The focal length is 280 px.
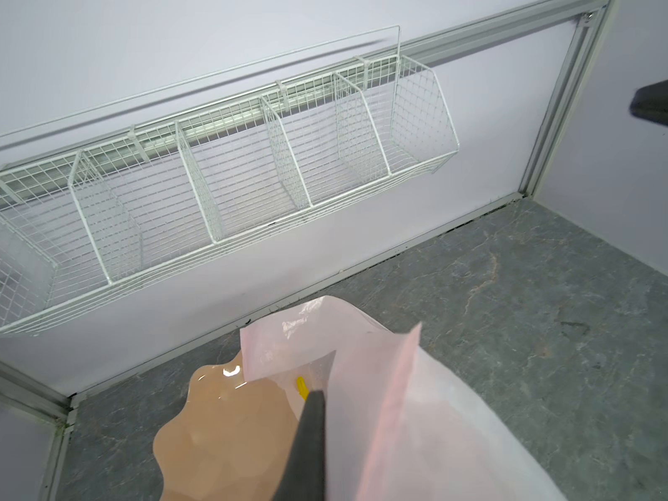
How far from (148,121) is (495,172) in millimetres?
745

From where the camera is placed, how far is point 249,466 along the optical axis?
0.418m

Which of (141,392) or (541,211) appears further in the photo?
(541,211)

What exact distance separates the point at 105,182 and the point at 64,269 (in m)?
0.158

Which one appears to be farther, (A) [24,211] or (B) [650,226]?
(B) [650,226]

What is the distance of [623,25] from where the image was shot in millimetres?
541

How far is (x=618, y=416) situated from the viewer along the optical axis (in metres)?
0.422

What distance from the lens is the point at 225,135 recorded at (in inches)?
15.26

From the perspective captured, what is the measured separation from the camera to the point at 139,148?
337 millimetres

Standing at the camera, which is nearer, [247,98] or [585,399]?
[247,98]

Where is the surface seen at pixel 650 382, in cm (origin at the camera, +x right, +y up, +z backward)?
(47.0, -18.4, -44.8)

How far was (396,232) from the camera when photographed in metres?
0.693

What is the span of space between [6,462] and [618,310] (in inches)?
41.74

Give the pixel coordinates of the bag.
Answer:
[413,412]

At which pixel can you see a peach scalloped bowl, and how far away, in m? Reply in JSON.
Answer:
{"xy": [226, 425], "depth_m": 0.454}

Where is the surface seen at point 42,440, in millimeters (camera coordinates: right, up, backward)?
(-538, -326, -494)

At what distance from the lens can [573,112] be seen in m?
0.659

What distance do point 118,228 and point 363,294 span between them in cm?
45.3

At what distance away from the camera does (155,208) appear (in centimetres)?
41.6
